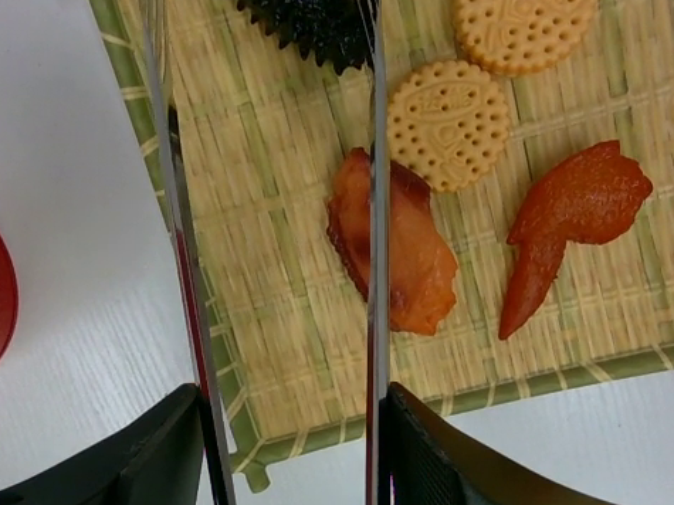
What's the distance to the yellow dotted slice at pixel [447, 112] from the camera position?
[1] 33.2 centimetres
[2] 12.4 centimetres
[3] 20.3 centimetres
3
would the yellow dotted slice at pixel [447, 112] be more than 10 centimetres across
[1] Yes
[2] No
2
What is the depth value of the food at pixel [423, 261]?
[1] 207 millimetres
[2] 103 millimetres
1
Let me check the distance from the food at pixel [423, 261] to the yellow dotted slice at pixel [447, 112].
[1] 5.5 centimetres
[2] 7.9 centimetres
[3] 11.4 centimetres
1
